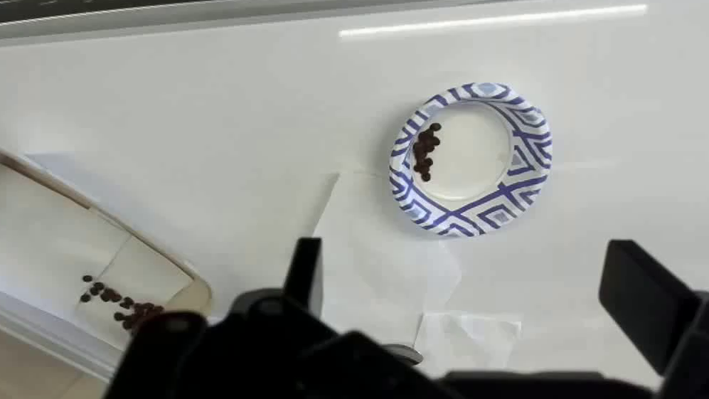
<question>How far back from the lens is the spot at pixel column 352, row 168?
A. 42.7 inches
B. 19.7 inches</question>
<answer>B</answer>
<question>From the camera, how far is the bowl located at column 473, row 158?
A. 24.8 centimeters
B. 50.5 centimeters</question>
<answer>B</answer>
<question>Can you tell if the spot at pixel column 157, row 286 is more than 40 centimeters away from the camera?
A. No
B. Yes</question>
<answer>B</answer>
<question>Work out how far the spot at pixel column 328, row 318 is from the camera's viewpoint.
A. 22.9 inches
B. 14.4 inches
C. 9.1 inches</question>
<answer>A</answer>
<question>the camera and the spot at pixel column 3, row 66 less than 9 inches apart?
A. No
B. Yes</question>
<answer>A</answer>
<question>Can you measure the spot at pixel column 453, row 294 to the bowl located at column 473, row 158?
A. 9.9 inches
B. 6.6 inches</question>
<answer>B</answer>
